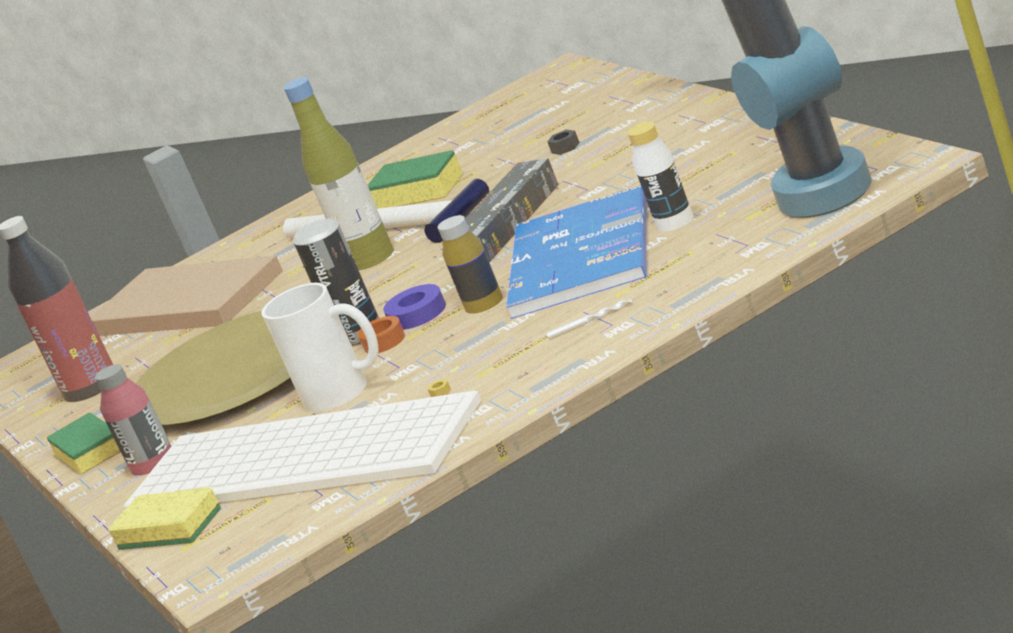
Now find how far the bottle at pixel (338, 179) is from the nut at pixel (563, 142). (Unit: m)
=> roughly 0.30 m
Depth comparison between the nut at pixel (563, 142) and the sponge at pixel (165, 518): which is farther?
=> the nut
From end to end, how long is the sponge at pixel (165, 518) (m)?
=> roughly 0.10 m
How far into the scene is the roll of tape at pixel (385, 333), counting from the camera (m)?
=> roughly 2.48 m
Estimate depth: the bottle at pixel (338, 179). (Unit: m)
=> roughly 2.67 m
